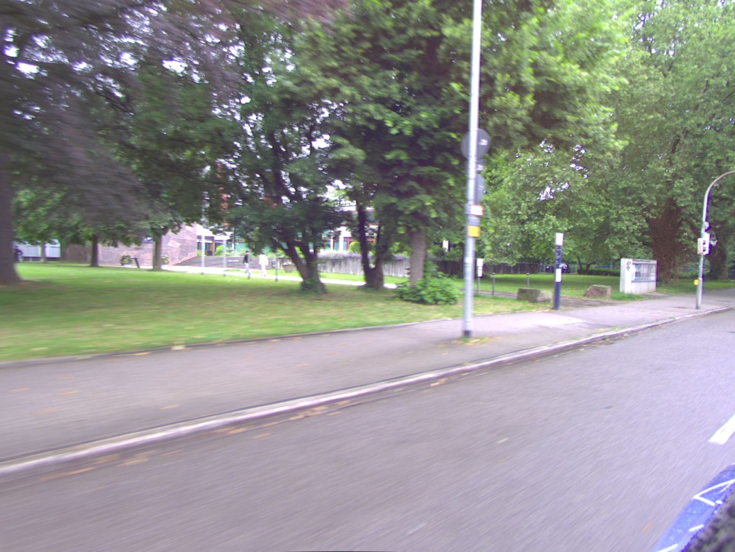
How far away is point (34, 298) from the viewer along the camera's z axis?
12.0 m

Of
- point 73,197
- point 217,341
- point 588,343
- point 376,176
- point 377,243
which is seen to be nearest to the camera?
point 217,341

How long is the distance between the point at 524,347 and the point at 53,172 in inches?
356

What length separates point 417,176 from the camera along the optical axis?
45.5 ft

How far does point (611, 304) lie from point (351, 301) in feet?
37.5

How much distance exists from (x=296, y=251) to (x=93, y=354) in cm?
1003

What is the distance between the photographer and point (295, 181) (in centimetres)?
1512

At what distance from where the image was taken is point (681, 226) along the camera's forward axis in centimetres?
3127

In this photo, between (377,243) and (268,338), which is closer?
(268,338)

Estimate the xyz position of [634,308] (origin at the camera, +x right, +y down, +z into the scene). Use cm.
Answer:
(1004, 117, 1782)

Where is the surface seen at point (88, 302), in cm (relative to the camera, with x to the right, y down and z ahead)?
(-729, 68, 1154)

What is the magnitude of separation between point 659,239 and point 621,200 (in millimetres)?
4635

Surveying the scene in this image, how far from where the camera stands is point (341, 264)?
137 feet

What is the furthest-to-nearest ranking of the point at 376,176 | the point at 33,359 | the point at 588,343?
the point at 376,176 > the point at 588,343 > the point at 33,359

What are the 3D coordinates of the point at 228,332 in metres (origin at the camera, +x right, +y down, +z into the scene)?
(-2.45, 0.96, 7.93)

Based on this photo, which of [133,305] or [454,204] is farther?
[454,204]

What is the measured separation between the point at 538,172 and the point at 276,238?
18.8m

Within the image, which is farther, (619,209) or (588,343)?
(619,209)

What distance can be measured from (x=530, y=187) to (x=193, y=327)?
81.0ft

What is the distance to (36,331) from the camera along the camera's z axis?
710 cm

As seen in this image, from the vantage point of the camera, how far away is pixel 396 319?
10766 millimetres

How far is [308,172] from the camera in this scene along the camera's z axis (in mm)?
12741

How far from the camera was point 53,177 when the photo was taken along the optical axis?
7.59 metres
